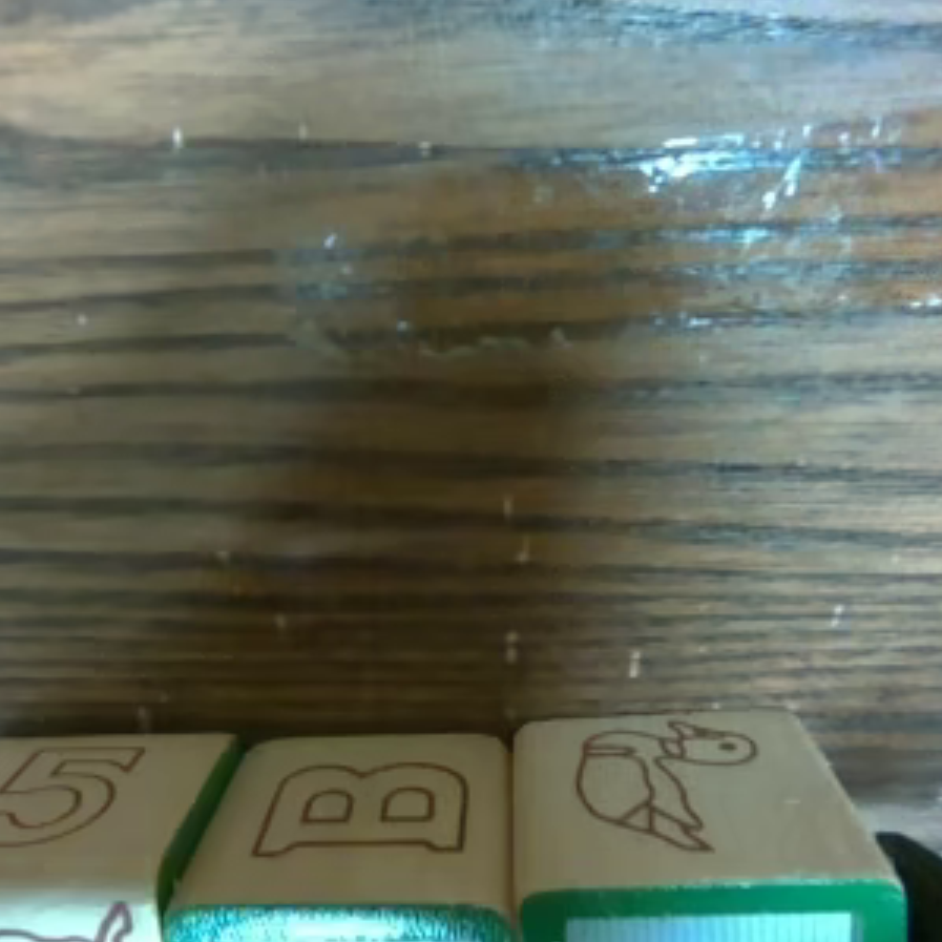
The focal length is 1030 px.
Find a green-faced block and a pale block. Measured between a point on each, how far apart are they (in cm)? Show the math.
Green-faced block: pixel (707, 890), depth: about 7.6 cm
Pale block: pixel (7, 880), depth: about 8.2 cm
Gap across the image: about 5.4 cm
Depth gap = 8.2 - 7.6 = 0.6 cm
Total distance = sqrt(gap across the image^2 + depth gap^2) = sqrt(5.4^2 + 0.6^2) = 5.4 cm
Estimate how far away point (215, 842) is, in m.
0.09
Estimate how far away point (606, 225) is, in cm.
9.8
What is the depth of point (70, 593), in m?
0.11
